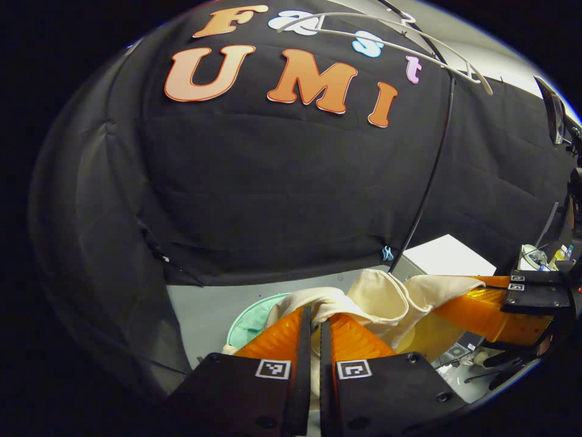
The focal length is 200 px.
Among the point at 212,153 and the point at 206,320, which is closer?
the point at 212,153

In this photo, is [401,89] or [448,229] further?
[448,229]

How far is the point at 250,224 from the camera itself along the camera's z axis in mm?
870

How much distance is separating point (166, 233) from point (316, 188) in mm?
736

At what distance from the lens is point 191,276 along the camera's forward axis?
0.923 meters

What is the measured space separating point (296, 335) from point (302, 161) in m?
0.755

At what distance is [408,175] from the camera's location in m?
0.950

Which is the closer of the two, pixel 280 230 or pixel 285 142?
pixel 285 142

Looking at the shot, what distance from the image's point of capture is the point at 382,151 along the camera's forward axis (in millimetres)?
824

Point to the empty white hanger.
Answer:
(413,46)

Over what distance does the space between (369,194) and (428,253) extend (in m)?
0.461

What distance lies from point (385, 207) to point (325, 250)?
1.525 feet

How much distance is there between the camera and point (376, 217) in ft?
3.499

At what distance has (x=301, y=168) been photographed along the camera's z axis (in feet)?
2.547

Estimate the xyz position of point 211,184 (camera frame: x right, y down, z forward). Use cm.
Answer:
(-31.8, -15.2, 71.1)

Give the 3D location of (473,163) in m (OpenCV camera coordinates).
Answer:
(1.106, -0.402, 0.743)

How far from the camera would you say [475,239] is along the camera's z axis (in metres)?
1.041

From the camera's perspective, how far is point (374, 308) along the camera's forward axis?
126mm

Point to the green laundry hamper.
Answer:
(249, 319)
